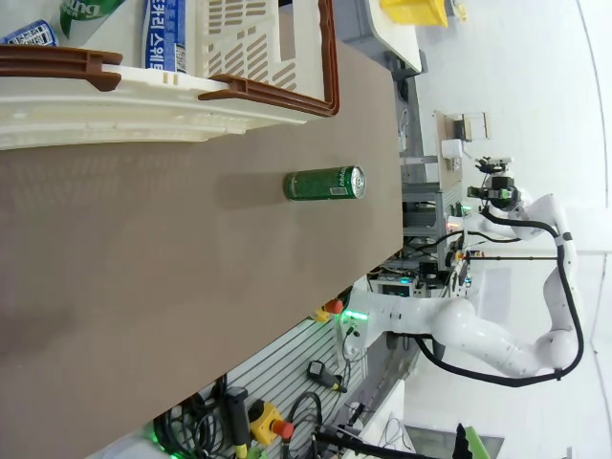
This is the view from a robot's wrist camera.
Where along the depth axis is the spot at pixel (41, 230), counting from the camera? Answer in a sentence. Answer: The spot at pixel (41, 230) has a depth from the camera of 197 mm.
